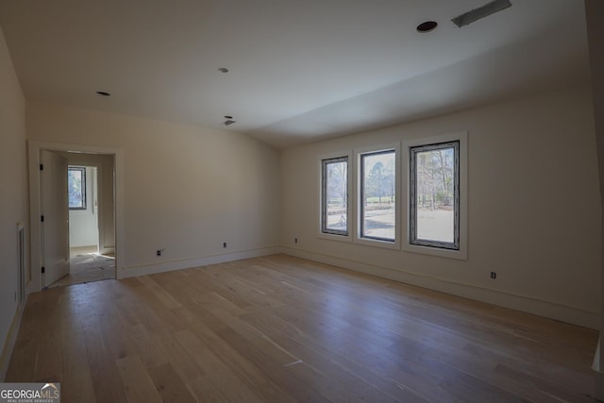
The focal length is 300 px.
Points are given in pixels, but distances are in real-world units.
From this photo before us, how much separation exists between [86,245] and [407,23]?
28.3 feet

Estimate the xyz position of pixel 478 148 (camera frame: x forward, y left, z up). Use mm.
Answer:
(3738, -2219, 663)

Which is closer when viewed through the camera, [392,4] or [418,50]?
[392,4]

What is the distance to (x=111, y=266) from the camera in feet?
18.7

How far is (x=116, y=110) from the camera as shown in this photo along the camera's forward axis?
4641mm

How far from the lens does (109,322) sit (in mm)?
3137

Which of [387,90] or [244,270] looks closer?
[387,90]

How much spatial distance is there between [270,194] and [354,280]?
116 inches

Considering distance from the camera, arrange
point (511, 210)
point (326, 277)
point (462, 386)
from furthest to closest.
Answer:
1. point (326, 277)
2. point (511, 210)
3. point (462, 386)

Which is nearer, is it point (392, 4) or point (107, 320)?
point (392, 4)

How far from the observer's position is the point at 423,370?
2.25m

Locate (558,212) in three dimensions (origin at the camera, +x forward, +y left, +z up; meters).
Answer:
(3.18, -2.73, -0.12)

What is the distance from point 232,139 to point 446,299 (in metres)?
4.75

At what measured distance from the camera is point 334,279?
15.5 feet

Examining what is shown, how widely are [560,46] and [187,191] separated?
5.38 meters

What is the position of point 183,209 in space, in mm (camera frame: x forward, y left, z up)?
(5488, 2181, -156)

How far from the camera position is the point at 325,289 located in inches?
167

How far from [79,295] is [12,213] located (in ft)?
5.24

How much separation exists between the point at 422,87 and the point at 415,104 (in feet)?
1.34

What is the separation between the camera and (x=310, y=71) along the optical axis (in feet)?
10.6

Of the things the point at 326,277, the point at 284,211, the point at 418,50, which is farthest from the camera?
the point at 284,211

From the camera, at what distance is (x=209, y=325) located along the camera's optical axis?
307 cm

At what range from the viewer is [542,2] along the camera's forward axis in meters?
2.04
